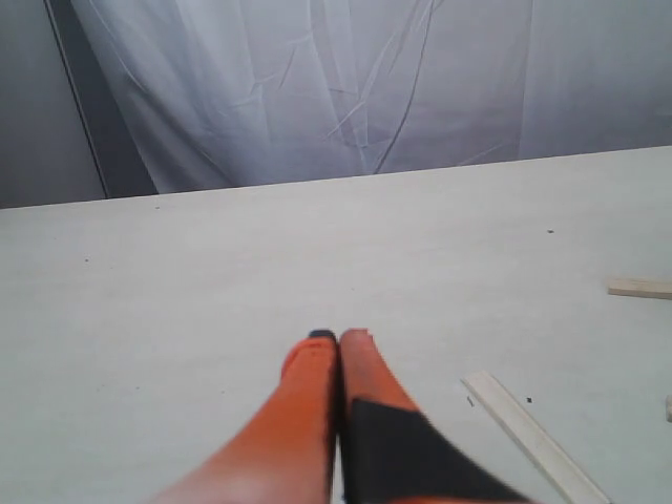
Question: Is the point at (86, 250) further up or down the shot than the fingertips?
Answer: up

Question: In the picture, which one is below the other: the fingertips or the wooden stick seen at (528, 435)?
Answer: the wooden stick seen at (528, 435)

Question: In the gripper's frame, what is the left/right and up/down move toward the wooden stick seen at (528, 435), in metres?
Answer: right by 0.120, down by 0.165

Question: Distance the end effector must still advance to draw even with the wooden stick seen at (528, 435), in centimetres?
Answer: 16.1

